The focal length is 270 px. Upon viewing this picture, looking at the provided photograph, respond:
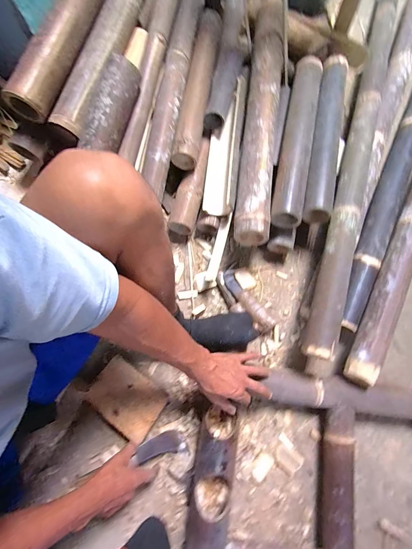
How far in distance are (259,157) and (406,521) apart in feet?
2.872

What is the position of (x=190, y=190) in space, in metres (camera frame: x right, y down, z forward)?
(-0.041, -0.226, 0.717)

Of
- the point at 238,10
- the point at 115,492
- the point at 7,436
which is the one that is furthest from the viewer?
the point at 238,10

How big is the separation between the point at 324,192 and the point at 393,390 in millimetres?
473

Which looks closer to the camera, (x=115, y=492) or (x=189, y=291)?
(x=115, y=492)

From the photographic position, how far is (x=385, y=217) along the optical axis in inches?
27.57

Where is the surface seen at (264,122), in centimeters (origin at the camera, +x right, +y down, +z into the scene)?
(15.0, -38.9, 67.4)

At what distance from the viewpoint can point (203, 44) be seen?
2.449ft

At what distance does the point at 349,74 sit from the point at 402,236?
1.717ft

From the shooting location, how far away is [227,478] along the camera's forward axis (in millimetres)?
525

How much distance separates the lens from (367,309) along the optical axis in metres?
0.612

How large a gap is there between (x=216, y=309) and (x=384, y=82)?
84.1cm

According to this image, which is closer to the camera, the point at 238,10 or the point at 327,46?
the point at 327,46

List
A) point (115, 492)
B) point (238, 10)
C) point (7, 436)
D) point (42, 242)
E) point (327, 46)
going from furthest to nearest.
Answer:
point (238, 10), point (327, 46), point (115, 492), point (7, 436), point (42, 242)

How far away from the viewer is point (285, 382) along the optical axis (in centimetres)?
57.5

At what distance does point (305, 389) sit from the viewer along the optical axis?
571mm

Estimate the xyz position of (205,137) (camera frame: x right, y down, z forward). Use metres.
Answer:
(0.000, -0.383, 0.738)

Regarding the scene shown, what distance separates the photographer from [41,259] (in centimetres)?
19.7

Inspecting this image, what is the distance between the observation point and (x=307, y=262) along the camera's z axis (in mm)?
722

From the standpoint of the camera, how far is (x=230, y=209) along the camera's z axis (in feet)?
2.202

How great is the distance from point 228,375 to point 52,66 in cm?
74.1

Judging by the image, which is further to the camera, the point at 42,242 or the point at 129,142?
the point at 129,142

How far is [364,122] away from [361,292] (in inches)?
18.07
